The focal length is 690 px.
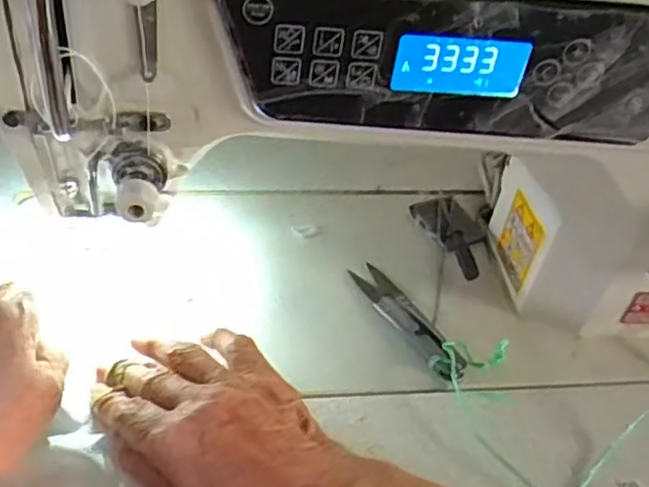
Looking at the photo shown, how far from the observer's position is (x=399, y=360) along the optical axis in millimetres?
393

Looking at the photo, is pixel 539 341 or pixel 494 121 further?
pixel 539 341

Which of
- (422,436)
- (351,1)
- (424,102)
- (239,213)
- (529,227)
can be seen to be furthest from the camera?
(239,213)

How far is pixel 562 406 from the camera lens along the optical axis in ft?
1.253

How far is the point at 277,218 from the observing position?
47.4 cm

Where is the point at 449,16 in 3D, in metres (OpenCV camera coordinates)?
(0.050, -0.090, 0.277)

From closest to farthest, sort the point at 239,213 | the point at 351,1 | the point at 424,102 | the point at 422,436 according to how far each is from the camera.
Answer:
the point at 351,1 < the point at 424,102 < the point at 422,436 < the point at 239,213

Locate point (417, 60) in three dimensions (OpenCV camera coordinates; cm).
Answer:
(3.9, -7.7, 29.4)

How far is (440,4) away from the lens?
27.4cm

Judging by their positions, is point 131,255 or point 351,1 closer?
point 351,1

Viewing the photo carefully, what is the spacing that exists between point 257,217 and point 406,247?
103 millimetres

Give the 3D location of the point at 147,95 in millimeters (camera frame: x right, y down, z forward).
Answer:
(-74, -62, 289)

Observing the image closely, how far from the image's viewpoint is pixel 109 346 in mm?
378

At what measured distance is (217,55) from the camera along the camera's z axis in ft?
0.933

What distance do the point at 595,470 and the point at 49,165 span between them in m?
0.309

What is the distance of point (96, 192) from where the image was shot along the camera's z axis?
12.32 inches

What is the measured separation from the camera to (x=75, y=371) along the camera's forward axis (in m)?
0.361

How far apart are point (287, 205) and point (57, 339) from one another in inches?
7.17

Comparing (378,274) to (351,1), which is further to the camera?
(378,274)

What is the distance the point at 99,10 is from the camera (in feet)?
0.878

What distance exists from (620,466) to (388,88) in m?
0.226

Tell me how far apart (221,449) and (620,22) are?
0.789ft

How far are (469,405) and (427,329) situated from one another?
0.053 m
